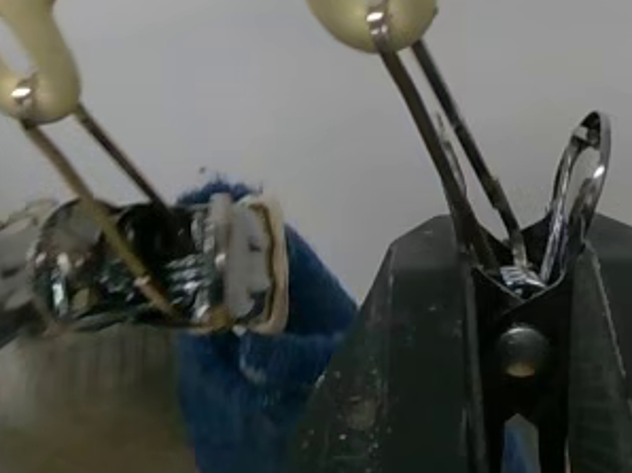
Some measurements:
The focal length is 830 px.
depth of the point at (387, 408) approximately 6.9 cm
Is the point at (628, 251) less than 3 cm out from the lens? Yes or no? no
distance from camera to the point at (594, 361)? approximately 7.4 cm
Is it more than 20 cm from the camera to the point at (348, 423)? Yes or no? no
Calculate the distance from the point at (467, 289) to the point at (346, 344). approximately 1.3 cm
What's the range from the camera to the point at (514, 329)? approximately 8.7 cm
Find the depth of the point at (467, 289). approximately 7.9 cm
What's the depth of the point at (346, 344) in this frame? approximately 7.6 cm
